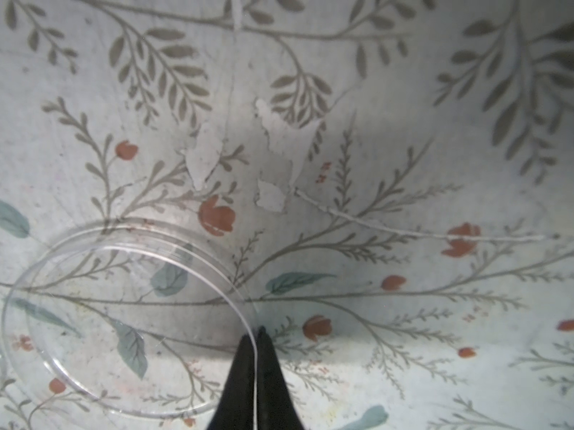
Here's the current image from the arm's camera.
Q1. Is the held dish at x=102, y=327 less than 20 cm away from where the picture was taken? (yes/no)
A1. Yes

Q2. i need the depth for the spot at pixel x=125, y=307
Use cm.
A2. Roughly 8.5 cm.

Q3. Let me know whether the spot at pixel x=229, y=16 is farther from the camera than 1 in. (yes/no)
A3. Yes

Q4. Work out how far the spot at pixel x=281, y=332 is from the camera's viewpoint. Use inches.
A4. Estimated at 3.8 in.

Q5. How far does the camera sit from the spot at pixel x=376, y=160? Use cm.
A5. Somewhere near 7.5 cm.

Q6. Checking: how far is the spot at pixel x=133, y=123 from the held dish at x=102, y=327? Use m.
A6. Estimated: 0.076 m.

